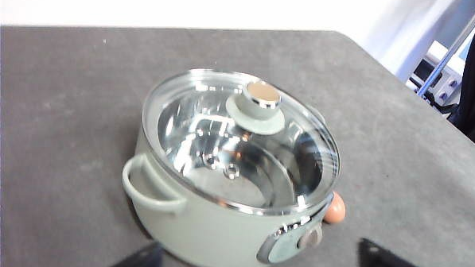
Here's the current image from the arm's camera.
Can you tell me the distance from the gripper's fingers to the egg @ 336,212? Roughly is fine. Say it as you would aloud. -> Forty-three centimetres.
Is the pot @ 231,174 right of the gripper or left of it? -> Left.
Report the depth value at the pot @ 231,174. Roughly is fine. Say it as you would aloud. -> Fifty-four centimetres.
